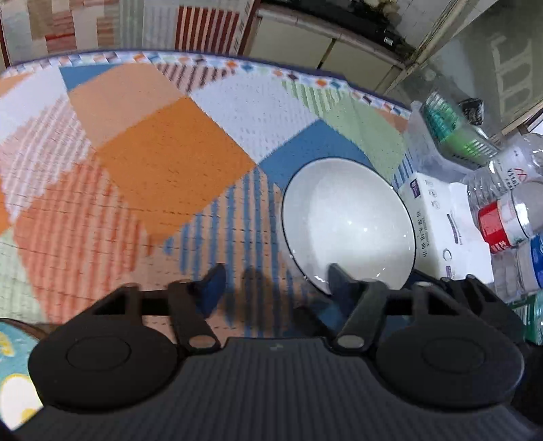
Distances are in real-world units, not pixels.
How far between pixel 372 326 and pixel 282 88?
0.319m

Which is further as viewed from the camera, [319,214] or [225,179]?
[225,179]

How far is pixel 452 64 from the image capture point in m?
1.257

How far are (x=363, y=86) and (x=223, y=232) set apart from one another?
1196 millimetres

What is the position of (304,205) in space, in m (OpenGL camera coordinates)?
(0.022, 0.004, -0.188)

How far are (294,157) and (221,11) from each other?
2.920 feet

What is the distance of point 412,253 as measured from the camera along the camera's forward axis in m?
0.177

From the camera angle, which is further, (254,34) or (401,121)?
(254,34)

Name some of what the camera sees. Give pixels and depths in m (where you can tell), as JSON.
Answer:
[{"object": "bowl", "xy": [352, 222], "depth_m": 0.196}, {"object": "teal plate", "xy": [14, 370]}]

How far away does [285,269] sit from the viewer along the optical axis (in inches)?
8.25

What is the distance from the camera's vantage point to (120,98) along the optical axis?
9.24 inches

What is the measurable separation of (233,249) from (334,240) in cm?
8.1

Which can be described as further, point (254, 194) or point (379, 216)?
point (254, 194)

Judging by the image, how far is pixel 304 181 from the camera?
7.17 inches

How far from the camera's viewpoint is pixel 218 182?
0.227m

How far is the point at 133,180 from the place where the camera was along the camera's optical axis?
0.202 meters

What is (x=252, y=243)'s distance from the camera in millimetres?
212

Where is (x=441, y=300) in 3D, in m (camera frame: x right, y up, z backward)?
(0.061, -0.033, -0.073)
